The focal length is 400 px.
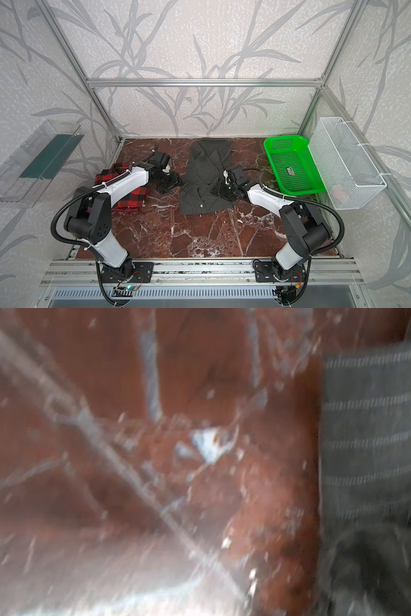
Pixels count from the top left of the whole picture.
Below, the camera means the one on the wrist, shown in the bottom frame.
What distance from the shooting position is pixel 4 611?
13.9cm

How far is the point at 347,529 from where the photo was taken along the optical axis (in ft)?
0.410

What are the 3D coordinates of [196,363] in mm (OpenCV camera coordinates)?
(-1, -27, 130)

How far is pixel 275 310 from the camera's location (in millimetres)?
129

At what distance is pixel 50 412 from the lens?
129 mm

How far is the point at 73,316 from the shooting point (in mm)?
125

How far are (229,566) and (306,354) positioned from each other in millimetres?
74

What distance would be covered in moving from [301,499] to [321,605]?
38 millimetres

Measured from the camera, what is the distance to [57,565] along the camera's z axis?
5.43 inches

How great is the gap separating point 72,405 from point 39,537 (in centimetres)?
3.8

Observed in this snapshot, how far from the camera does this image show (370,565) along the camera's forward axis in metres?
0.120

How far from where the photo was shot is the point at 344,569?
12.0cm

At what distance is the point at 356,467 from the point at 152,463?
0.209 ft

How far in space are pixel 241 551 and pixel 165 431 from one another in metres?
0.046

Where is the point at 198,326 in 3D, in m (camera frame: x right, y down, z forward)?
(0.000, -0.036, 0.128)

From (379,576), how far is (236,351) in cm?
8.0

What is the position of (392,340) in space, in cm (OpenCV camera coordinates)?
(6.7, -4.1, 13.5)

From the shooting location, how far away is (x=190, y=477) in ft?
0.448

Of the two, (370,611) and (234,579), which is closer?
(370,611)

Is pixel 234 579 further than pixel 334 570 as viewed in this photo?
Yes
